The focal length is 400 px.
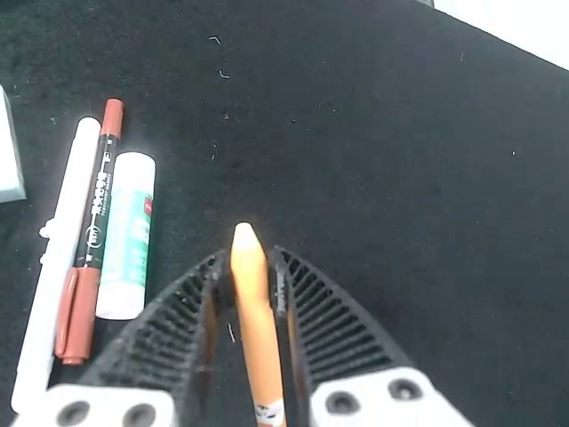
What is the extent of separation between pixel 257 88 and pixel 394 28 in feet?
0.517

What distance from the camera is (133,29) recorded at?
264 mm

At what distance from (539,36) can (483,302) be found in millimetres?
306

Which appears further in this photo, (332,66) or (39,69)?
(332,66)

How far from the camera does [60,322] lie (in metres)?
0.167

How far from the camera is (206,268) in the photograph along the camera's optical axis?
4.84 inches

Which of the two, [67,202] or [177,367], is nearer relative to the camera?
[177,367]

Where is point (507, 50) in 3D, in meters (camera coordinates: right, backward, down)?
(0.220, -0.392, -0.152)

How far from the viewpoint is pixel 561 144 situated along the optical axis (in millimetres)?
352

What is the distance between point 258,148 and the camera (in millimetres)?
254

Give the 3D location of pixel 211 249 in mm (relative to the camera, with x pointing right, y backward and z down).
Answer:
(-36, -214, 22)

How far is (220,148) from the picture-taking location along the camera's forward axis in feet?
0.805

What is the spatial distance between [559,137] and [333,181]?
0.236m

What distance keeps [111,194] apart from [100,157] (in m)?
0.023

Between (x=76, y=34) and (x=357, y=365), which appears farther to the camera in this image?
(x=76, y=34)

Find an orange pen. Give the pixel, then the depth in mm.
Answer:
(259, 329), 132 mm

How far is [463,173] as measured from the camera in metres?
0.299

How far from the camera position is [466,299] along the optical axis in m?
0.251
